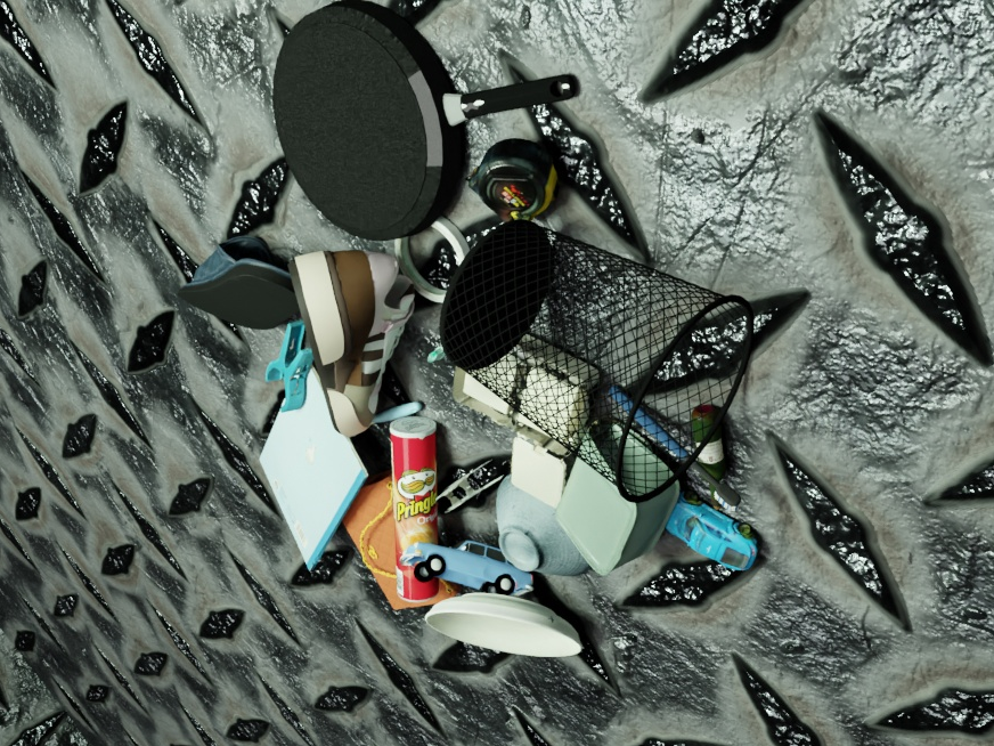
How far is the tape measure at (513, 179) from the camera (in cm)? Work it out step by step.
Endpoints: (468, 180), (558, 180)
Actual size ~ 7.8 cm
Size in pixels = 558 - 468 = 90 px
Focal length ~ 1050 px
Depth = focal length * actual size / size in pixels = 1050 * 7.8 / 90 = 91.0 cm
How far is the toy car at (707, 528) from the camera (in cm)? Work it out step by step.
Endpoints: (671, 513), (757, 555)
Actual size ~ 9.2 cm
Size in pixels = sqrt((757 - 671)**2 + (555 - 513)**2) = 96 px
Depth = focal length * actual size / size in pixels = 1050 * 9.2 / 96 = 100.6 cm
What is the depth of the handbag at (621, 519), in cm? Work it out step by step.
Endpoints: (579, 446), (662, 532)
Actual size ~ 11.6 cm
Size in pixels = sqrt((662 - 579)**2 + (532 - 446)**2) = 120 px
Depth = focal length * actual size / size in pixels = 1050 * 11.6 / 120 = 101.5 cm
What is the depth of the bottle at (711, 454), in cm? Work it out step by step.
Endpoints: (700, 404), (721, 505)
Actual size ~ 9.4 cm
Size in pixels = sqrt((721 - 700)**2 + (505 - 404)**2) = 103 px
Depth = focal length * actual size / size in pixels = 1050 * 9.4 / 103 = 95.8 cm
